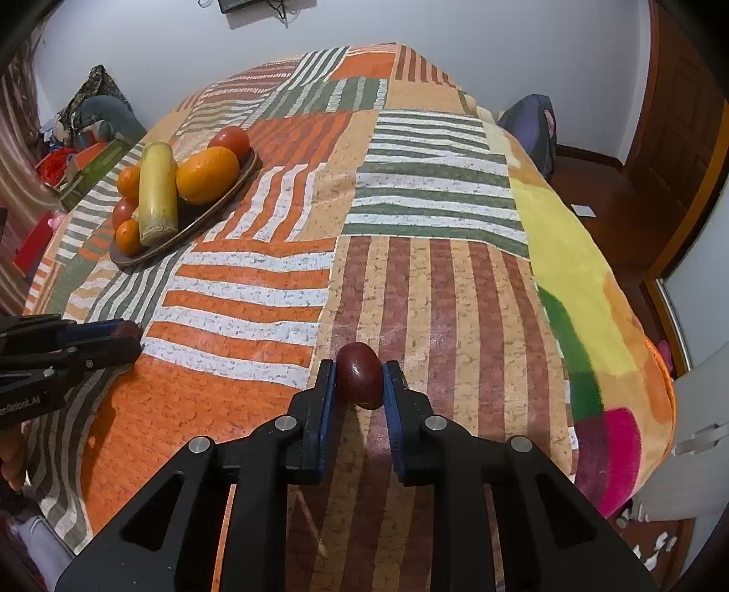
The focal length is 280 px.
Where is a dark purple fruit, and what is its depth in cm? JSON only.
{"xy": [358, 364], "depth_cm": 11.6}
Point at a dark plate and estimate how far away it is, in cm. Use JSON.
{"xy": [198, 218], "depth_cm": 19.6}
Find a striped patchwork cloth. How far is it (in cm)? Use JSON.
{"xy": [393, 222], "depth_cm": 18.2}
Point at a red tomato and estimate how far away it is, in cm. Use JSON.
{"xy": [233, 138], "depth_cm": 23.6}
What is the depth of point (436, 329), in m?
0.13
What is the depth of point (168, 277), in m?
0.18
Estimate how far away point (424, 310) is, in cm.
13.7
